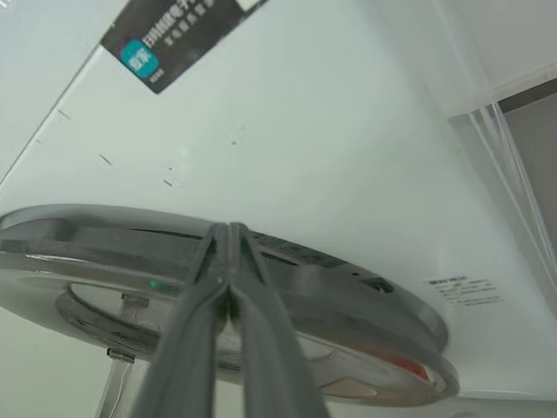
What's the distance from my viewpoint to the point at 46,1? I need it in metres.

approximately 0.100 m

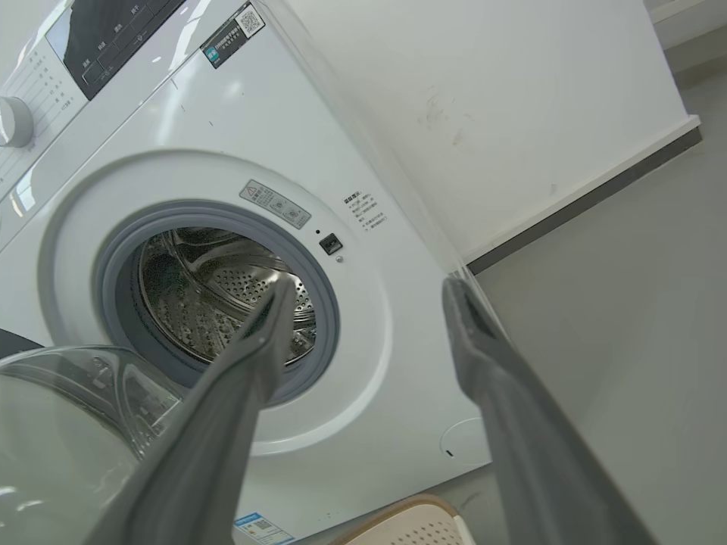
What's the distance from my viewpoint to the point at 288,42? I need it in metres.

approximately 0.354 m

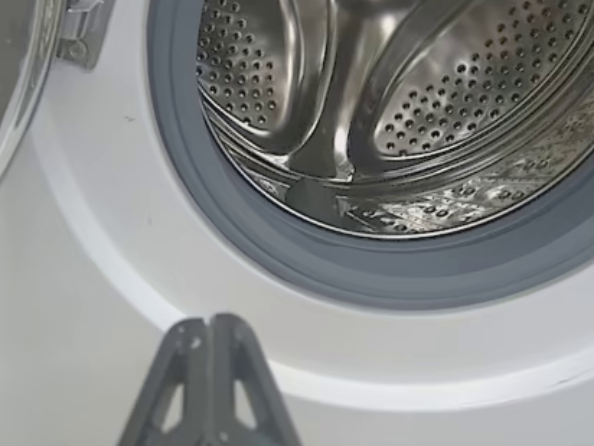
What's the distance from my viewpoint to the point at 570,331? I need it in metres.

approximately 0.518 m

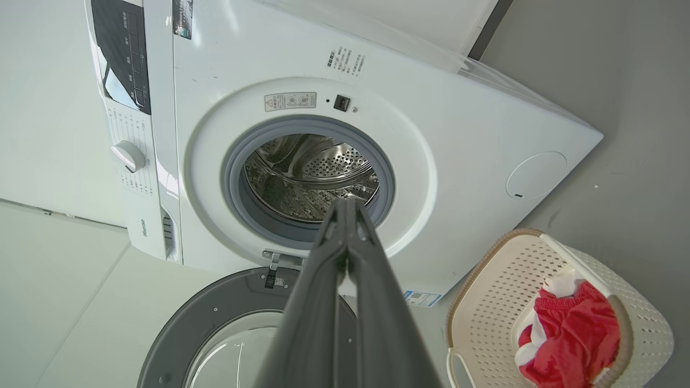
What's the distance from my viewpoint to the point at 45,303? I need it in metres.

approximately 1.039 m

